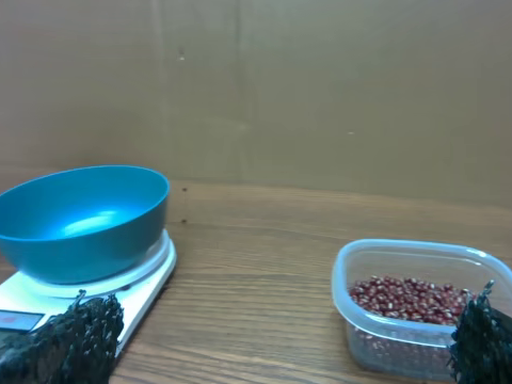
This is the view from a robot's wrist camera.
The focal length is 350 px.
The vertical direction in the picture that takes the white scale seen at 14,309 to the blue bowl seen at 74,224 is up.
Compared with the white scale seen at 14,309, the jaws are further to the right in the image.
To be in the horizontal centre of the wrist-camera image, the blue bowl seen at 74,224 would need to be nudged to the right.
